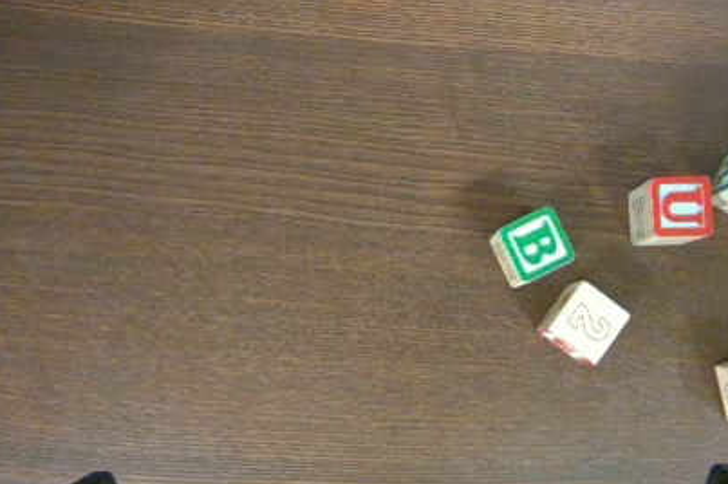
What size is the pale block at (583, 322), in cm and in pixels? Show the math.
Physical size ≈ 3.3 cm
Opposite edges: (557, 303), (611, 343)
Apparent size = sqrt((611 - 557)^2 + (343 - 303)^2) = 67 px
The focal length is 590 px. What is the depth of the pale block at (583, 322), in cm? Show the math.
Depth = focal length * physical size / apparent size = 590 * 3.3 / 67 = 29.1 cm
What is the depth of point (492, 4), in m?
0.33
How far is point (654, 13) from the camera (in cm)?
33.3
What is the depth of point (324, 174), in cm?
32.2
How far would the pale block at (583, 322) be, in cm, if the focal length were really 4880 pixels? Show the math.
Depth = focal length * physical size / apparent size = 4880 * 3.3 / 67 = 240.4 cm
